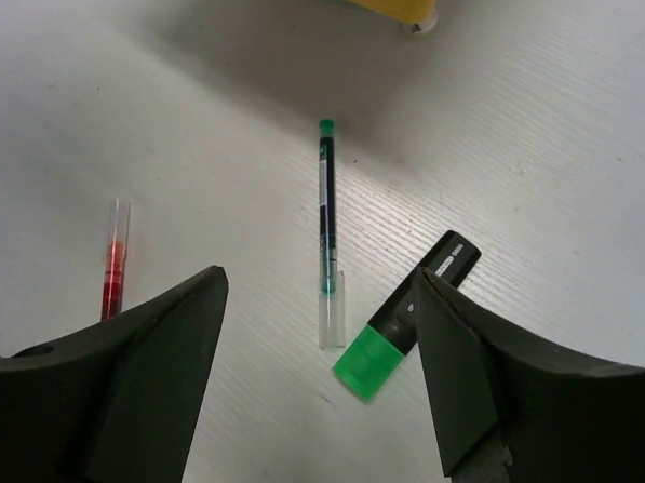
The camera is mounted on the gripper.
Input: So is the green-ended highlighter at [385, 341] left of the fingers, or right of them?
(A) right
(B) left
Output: A
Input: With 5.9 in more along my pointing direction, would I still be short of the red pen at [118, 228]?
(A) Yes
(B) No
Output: B
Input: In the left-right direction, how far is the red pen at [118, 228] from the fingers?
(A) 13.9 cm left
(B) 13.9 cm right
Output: A
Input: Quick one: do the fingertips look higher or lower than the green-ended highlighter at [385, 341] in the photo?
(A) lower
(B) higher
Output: B
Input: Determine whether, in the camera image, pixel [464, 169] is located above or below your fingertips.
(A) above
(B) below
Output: A
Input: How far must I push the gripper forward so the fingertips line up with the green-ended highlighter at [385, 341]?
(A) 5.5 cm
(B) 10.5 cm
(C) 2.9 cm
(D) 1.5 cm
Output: D
